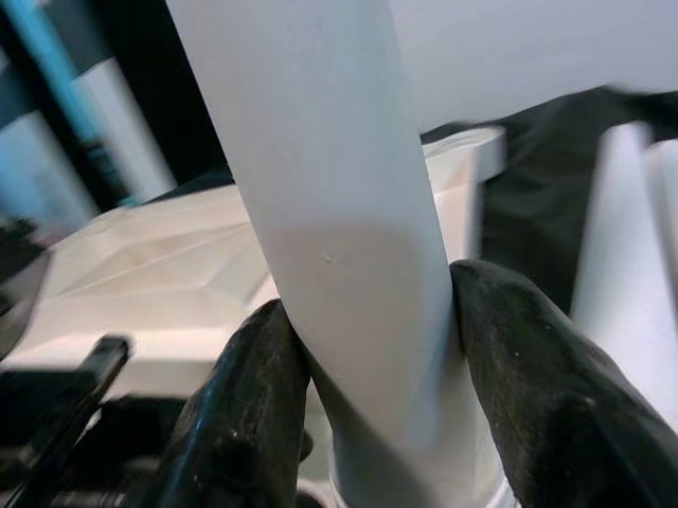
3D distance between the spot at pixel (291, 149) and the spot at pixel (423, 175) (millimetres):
24
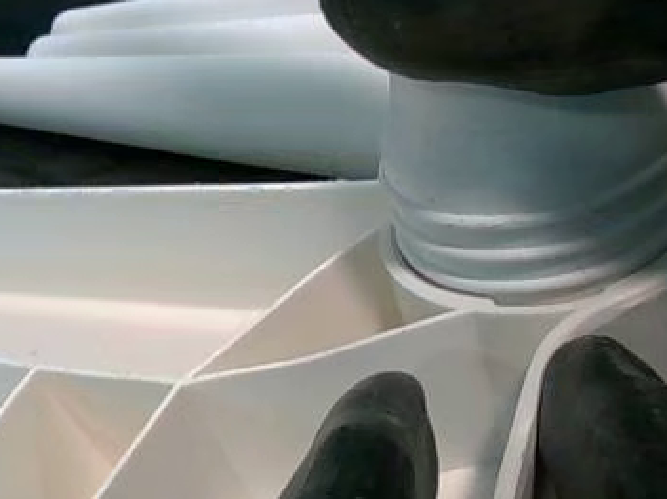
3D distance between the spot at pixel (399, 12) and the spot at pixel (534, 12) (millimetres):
15
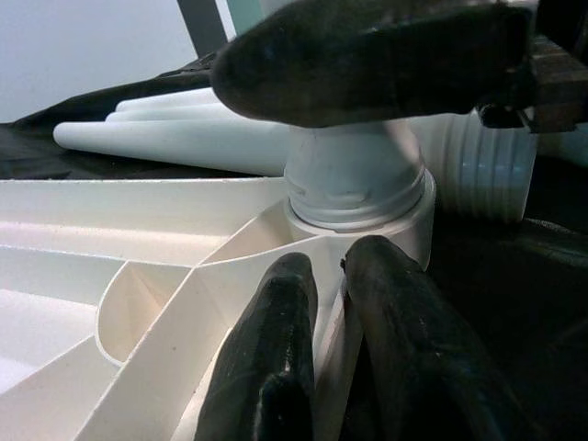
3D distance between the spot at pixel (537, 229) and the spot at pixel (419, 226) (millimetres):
53
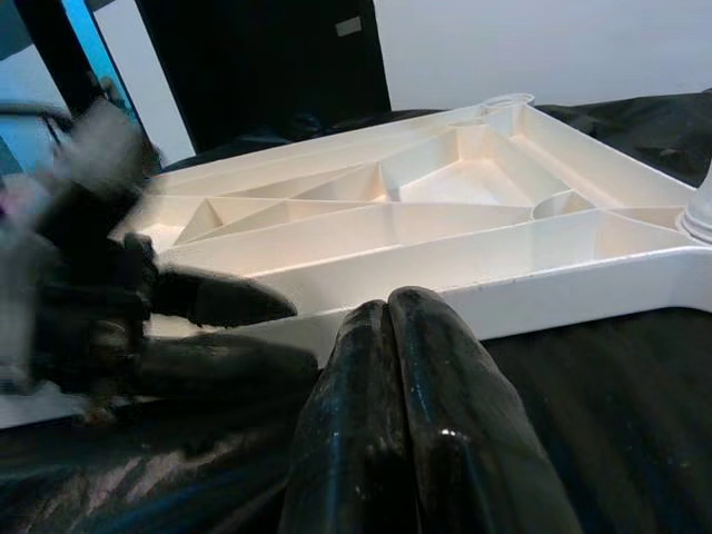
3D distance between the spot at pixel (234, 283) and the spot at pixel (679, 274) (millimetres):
178
